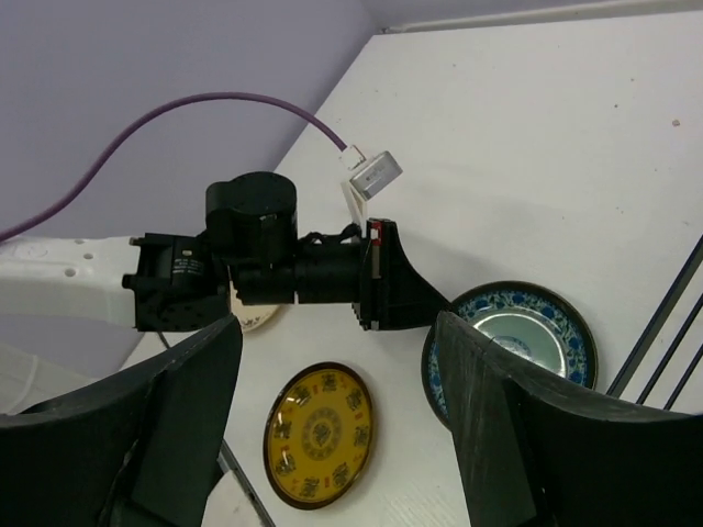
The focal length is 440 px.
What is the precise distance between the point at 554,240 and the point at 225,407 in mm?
379

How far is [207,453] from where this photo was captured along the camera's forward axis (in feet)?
0.371

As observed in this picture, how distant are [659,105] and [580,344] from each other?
0.259 m

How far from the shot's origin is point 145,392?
0.083m

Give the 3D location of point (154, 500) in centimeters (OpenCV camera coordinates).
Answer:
(-3.9, 4.6, 8.4)

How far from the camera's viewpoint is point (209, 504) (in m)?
0.518

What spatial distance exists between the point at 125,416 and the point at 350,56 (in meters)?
0.912

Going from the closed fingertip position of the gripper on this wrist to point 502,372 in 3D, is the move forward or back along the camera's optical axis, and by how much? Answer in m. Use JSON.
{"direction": "back", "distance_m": 0.060}

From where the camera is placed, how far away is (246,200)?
1.036 ft

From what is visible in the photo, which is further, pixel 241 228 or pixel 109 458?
pixel 241 228

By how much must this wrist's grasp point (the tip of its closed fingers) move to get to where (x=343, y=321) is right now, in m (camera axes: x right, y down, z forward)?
(-0.008, 0.047, 0.383)

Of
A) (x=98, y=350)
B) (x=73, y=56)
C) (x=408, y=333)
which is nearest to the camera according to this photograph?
(x=408, y=333)

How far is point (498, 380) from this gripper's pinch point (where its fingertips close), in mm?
72

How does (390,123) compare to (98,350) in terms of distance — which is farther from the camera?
(98,350)

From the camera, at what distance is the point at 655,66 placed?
0.446 metres

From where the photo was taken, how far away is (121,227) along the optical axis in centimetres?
72.8

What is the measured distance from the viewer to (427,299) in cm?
40.5

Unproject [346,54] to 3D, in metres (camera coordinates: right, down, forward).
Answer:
(-0.014, -0.423, 0.861)

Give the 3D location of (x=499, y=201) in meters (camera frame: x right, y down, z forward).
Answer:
(0.161, -0.072, 0.481)

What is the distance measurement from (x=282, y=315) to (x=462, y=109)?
1.234ft

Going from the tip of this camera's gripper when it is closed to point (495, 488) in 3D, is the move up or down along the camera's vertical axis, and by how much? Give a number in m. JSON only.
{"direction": "down", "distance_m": 0.026}

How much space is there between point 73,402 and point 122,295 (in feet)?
0.932

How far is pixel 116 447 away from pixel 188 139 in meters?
0.758

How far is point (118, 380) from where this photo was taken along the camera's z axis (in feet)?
0.292

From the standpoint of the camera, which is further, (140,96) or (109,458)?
(140,96)

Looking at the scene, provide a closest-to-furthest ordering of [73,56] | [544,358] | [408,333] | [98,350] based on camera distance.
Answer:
[544,358] → [408,333] → [73,56] → [98,350]

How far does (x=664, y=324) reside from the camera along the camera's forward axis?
33.3 cm
